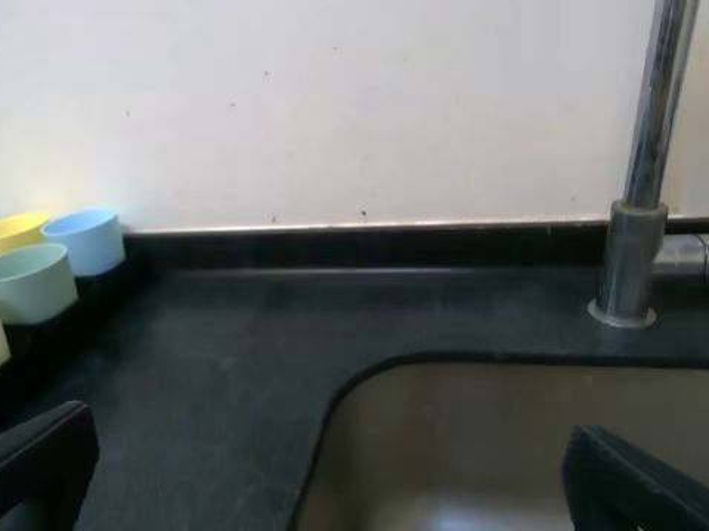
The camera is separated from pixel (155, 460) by 30.8 cm.
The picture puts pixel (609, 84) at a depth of 41.9 cm.
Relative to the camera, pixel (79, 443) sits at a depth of 8.7 cm.
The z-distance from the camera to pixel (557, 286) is 44.8 cm.
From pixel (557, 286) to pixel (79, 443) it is 43.1 cm.
